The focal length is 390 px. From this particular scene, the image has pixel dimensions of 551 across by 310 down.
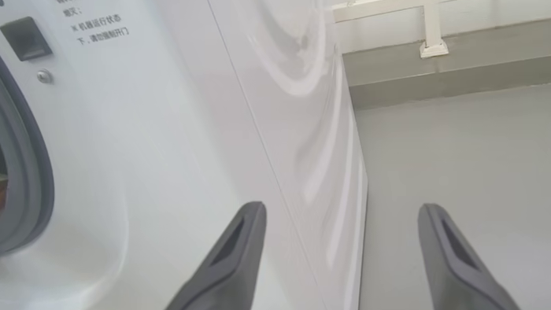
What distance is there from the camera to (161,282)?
309mm

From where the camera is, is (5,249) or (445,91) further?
(445,91)

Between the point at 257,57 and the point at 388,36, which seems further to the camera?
the point at 388,36

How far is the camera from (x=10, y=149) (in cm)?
28.6

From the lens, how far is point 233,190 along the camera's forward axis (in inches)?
9.24

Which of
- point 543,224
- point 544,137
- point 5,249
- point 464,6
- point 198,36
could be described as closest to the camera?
point 198,36

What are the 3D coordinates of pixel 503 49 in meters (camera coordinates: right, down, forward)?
(0.542, -0.256, 0.879)

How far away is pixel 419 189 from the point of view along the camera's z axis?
671 millimetres

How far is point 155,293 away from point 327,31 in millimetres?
375

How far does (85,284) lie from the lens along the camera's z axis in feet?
1.182

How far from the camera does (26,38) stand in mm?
235

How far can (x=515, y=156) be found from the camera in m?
0.656

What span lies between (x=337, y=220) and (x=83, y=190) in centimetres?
26.5

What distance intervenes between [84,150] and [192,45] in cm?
11.0

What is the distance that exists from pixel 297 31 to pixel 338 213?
21.2 centimetres

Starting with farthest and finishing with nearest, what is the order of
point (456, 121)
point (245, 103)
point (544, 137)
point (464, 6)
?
point (464, 6)
point (456, 121)
point (544, 137)
point (245, 103)

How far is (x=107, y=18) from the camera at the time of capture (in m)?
0.190

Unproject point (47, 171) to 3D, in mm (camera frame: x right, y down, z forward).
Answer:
(-156, 12, 291)

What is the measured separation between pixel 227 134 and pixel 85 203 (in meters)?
0.140

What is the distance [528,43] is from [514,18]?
118mm

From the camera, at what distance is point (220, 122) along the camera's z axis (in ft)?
0.732

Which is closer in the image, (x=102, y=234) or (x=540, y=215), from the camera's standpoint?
(x=102, y=234)

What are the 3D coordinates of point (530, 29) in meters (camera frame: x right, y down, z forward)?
(0.642, -0.321, 0.922)
